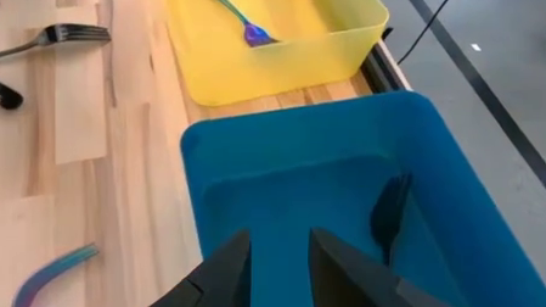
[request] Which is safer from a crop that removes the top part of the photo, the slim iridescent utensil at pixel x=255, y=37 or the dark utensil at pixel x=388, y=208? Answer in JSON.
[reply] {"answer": "the dark utensil"}
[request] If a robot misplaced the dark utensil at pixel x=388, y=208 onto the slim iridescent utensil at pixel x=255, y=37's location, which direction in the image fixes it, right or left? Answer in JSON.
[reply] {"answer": "right"}
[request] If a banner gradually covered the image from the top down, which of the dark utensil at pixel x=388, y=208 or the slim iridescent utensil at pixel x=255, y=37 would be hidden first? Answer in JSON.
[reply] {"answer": "the slim iridescent utensil"}
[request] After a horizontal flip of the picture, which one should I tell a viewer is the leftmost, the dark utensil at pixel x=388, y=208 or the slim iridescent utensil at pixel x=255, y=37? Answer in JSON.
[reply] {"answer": "the dark utensil"}
